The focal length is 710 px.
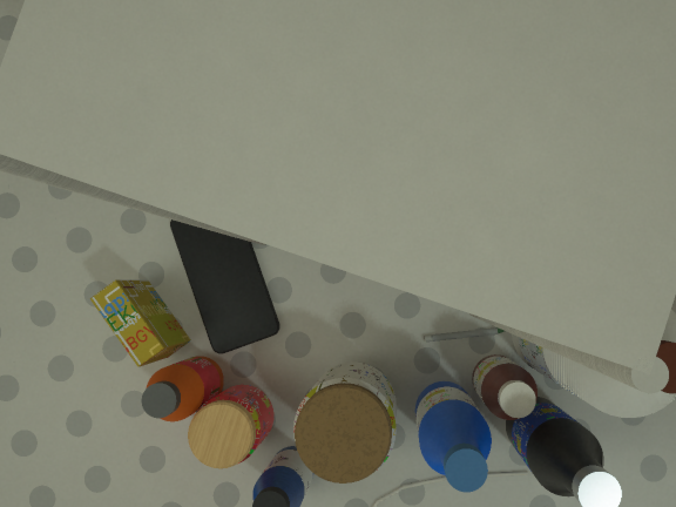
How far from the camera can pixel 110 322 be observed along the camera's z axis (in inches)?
26.04

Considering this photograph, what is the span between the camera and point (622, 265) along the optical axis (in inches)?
8.60

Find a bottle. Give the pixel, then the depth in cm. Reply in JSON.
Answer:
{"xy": [182, 389], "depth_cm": 63.5}

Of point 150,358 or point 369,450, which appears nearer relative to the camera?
point 369,450

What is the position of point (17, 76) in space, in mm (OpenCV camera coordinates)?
(-104, -58, 237)

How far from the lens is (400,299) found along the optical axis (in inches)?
28.59

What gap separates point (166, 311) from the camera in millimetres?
731

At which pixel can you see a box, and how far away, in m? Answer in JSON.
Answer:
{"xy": [140, 320], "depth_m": 0.659}

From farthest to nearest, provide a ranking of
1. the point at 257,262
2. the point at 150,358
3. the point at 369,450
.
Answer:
the point at 257,262 → the point at 150,358 → the point at 369,450

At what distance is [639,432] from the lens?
2.297 feet

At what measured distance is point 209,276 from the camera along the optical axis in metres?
0.73

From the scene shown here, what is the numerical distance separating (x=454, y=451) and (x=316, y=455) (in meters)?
0.14

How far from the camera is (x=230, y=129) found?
0.23m

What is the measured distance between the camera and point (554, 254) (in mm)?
220

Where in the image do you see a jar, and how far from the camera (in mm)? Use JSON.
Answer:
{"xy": [230, 426], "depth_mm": 637}

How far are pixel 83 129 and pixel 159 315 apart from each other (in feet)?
1.61

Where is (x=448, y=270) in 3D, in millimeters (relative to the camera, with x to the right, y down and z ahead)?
(35, 5, 223)

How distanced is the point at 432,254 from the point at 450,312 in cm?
50.9

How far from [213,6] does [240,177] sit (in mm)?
57

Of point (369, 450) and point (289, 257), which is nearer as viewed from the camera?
point (369, 450)
